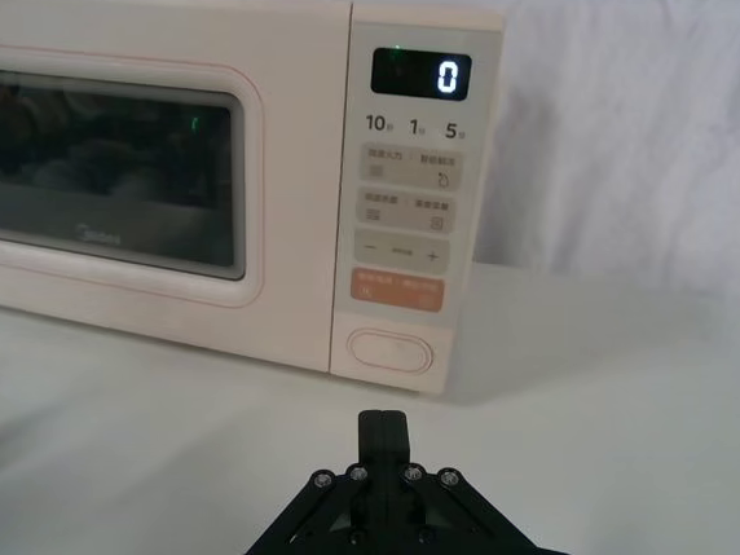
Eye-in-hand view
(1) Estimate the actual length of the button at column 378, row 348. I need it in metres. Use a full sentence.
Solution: A ruler laid along the button at column 378, row 348 would read about 0.058m.
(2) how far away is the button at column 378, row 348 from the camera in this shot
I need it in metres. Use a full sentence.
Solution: The range from the camera to the button at column 378, row 348 is 0.341m.
